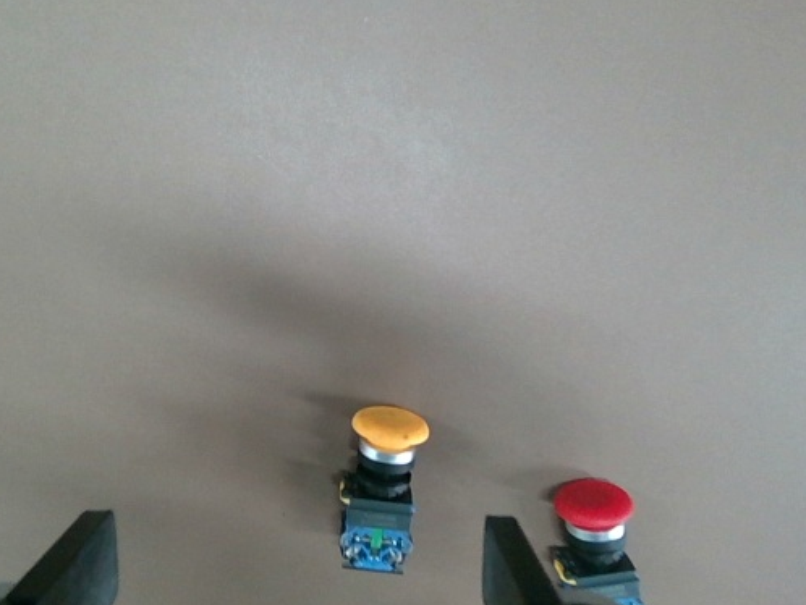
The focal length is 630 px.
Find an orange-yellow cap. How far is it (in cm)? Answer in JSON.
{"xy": [392, 429], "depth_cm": 30.8}
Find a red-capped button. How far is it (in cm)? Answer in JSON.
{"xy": [593, 503], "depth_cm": 32.2}
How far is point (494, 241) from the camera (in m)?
0.32
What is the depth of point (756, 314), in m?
0.33
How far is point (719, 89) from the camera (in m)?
0.31
